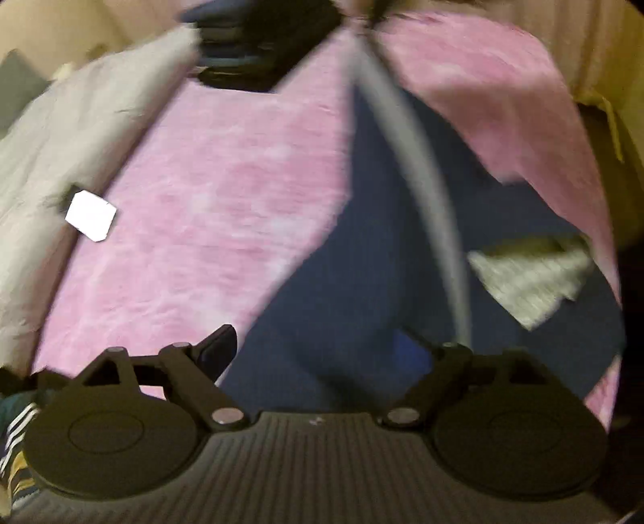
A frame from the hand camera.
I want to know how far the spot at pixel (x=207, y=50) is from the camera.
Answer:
Somewhere near 48.7 cm.
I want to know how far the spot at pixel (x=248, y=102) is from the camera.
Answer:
Somewhere near 51.0 cm.
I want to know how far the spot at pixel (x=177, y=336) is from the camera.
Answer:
Somewhere near 33.2 cm.
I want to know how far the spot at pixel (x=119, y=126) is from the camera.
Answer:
Somewhere near 52.3 cm.
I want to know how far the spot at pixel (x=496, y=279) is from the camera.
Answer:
Somewhere near 24.5 cm.
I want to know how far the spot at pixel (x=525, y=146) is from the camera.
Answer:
Somewhere near 29.7 cm.
